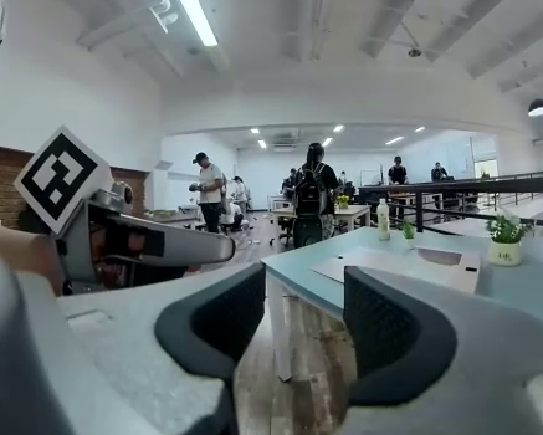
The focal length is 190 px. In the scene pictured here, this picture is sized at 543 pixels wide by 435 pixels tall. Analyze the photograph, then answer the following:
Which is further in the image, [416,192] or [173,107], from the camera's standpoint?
[173,107]

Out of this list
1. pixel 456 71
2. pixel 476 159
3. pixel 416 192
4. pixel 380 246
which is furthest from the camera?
pixel 476 159

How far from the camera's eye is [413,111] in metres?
2.262

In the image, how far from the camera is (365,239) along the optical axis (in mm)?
884

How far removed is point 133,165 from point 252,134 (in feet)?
9.653

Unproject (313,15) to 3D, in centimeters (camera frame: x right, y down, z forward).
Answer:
(41.7, -245.0, 144.2)

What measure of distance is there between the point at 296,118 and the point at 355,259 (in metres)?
2.491

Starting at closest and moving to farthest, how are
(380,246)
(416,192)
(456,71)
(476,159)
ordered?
(380,246) < (416,192) < (456,71) < (476,159)

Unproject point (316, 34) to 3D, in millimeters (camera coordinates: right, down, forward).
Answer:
(470, -2236, 1582)

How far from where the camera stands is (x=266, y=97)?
100.62 inches

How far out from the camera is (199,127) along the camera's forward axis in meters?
2.753

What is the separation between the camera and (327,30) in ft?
5.366

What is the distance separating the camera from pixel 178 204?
3706 mm

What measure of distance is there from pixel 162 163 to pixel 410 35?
4243mm

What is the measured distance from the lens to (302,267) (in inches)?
26.56

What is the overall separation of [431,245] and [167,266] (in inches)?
35.49

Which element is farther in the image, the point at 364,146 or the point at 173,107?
the point at 364,146

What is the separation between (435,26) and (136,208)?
548.7 cm

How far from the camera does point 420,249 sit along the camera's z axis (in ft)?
1.724

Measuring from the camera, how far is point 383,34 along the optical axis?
1.587m

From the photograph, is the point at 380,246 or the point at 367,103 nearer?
the point at 380,246

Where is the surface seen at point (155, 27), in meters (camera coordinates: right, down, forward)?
(-1.643, -2.260, 1.510)

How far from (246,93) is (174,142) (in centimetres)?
176.4
